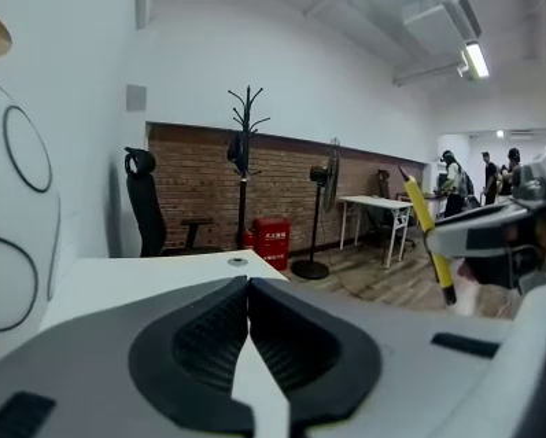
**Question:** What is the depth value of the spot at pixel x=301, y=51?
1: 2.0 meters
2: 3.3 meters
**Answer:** 1: 2.0 meters

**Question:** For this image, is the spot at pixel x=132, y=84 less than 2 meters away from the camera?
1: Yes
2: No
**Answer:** 1: Yes

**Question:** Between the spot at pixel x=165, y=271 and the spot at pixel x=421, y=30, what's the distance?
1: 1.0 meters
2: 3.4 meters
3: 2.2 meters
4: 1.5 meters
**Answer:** 2: 3.4 meters

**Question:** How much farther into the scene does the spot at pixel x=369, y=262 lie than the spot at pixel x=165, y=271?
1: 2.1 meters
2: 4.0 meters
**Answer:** 1: 2.1 meters

